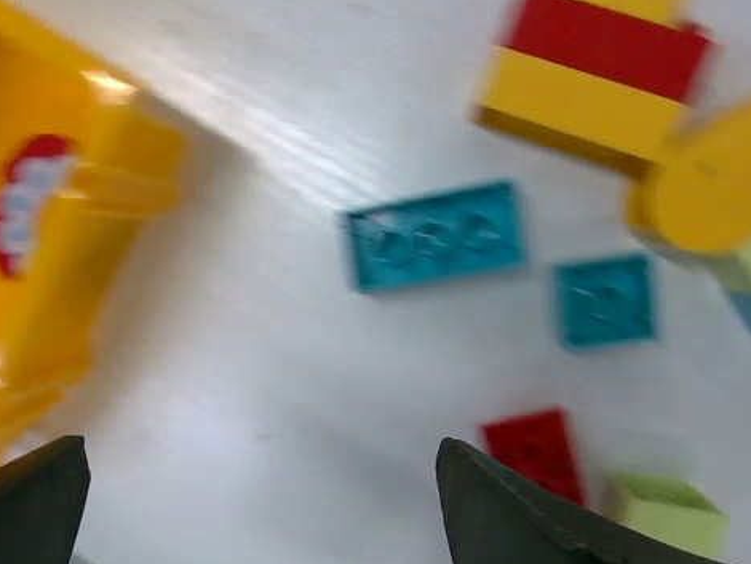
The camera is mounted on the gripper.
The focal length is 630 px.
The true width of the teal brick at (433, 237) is 0.032 m.
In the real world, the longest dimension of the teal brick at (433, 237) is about 0.062 m.
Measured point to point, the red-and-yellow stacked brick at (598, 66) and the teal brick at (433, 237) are 0.074 m apart.
